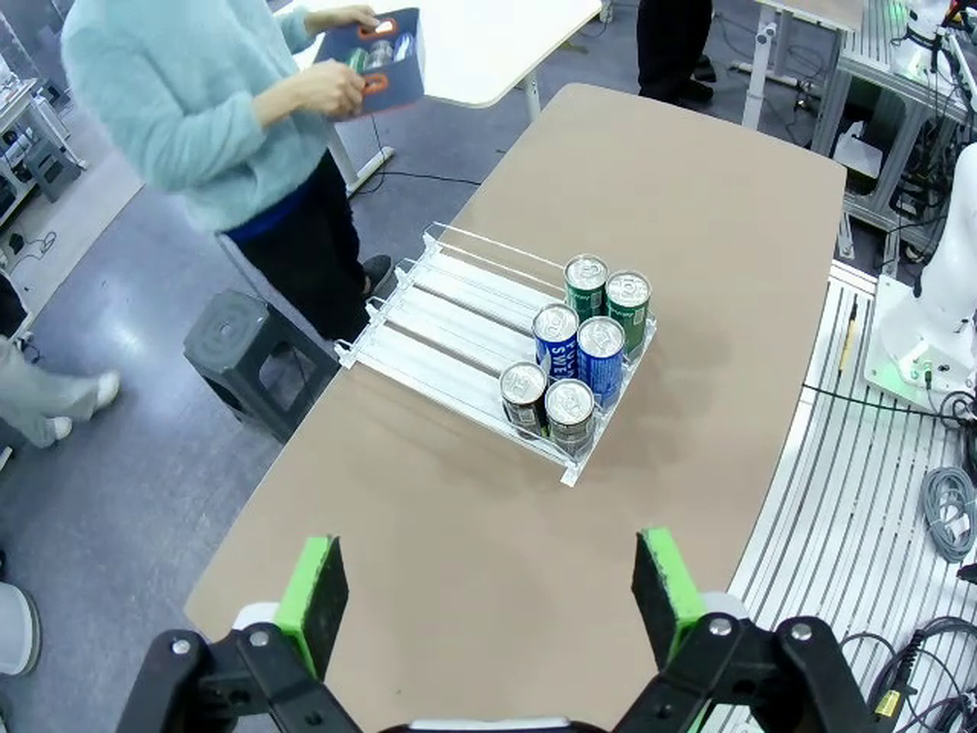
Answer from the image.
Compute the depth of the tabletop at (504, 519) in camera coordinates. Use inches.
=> That's 25.4 in.
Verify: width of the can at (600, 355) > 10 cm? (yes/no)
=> no
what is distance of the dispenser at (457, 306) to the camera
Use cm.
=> That's 79.6 cm.
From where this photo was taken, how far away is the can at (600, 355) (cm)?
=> Approximately 56.9 cm.
